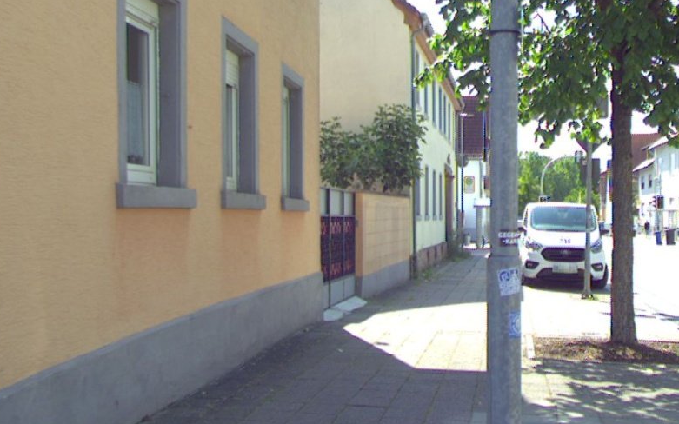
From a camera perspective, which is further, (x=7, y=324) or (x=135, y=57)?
(x=135, y=57)

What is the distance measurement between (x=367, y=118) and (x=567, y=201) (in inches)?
213

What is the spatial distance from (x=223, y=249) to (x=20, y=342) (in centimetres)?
335

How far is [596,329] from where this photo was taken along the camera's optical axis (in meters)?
10.9

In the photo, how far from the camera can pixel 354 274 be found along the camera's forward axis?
1532 centimetres

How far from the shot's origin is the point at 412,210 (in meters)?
22.0

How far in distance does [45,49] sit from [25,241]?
989 mm

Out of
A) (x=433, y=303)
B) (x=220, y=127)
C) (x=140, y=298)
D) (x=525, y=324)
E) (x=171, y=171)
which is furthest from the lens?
(x=433, y=303)

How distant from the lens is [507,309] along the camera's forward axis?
1394 centimetres

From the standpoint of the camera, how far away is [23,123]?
4.55m

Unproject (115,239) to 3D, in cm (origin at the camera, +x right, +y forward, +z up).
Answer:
(-139, 558, -16)

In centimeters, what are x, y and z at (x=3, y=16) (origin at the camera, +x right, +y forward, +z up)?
(-160, 431, 91)

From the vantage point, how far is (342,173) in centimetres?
2045

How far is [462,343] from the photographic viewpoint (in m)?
9.53

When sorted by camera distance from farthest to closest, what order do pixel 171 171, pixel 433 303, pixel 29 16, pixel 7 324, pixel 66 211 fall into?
pixel 433 303 > pixel 171 171 > pixel 66 211 > pixel 29 16 > pixel 7 324

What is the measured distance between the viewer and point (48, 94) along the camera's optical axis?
4808mm

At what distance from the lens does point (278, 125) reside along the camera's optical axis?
386 inches

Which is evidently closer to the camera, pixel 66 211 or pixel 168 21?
pixel 66 211

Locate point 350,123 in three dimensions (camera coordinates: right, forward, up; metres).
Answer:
(0.34, 22.13, 2.17)

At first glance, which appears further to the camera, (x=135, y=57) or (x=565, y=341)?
(x=565, y=341)

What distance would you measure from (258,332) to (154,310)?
8.91ft

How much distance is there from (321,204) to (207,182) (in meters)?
5.73

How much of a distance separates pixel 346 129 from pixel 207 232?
15.0 meters
